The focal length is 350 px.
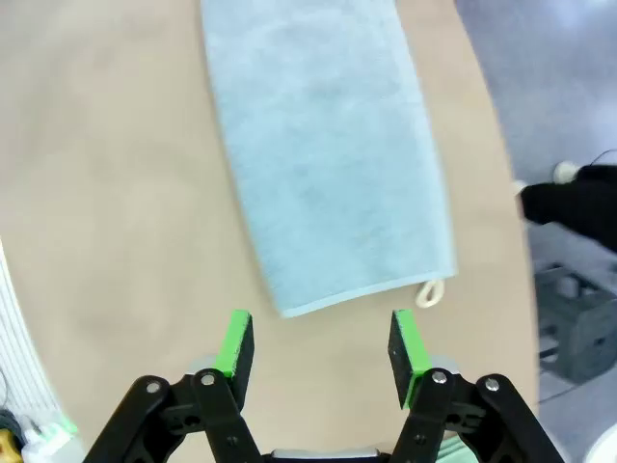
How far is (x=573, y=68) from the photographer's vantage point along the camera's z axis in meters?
1.11

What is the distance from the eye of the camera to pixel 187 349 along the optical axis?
0.33m

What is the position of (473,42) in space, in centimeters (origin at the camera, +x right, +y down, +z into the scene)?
(64.6, -76.9, 111.5)

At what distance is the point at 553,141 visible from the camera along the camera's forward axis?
3.752ft

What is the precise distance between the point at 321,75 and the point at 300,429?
35.5 centimetres

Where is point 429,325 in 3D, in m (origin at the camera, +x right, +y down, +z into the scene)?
(0.116, 0.084, 0.319)

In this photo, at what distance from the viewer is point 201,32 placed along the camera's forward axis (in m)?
0.29

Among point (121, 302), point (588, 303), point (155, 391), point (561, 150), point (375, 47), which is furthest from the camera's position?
point (561, 150)

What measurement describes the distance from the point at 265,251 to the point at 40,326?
12.26 inches

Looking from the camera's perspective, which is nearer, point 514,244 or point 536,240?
point 514,244

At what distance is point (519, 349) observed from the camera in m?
0.32

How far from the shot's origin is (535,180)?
1160 mm

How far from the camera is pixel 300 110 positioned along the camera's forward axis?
30.0cm

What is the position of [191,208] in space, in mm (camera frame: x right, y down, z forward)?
(-110, -28, 312)

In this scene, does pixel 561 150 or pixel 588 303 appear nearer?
pixel 588 303

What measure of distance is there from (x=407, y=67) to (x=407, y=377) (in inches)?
11.26

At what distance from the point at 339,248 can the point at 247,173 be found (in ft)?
0.35

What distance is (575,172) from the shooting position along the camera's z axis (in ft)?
3.46

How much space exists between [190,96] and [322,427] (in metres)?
0.36

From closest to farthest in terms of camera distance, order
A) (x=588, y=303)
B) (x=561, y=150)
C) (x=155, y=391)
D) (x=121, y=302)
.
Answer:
(x=155, y=391)
(x=121, y=302)
(x=588, y=303)
(x=561, y=150)

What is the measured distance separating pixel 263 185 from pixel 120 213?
151mm

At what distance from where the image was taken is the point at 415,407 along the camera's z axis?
0.278 ft
